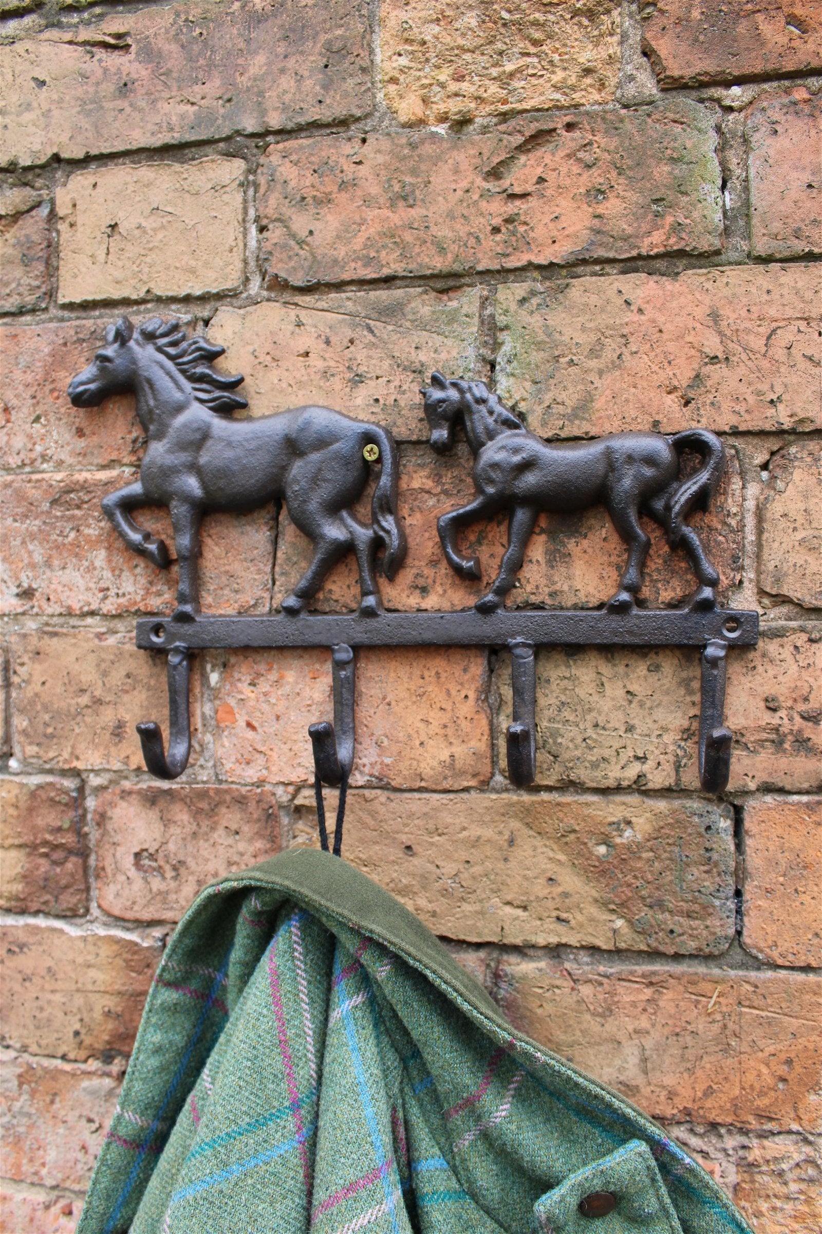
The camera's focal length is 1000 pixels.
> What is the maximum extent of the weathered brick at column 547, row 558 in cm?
Around 22cm
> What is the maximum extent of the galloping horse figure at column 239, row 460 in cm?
Around 18cm
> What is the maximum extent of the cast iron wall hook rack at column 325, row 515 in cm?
Around 34cm
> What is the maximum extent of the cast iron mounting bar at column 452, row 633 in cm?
Around 29cm
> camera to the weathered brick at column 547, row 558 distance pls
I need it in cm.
Around 48cm
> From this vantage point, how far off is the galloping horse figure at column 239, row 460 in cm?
Around 49cm
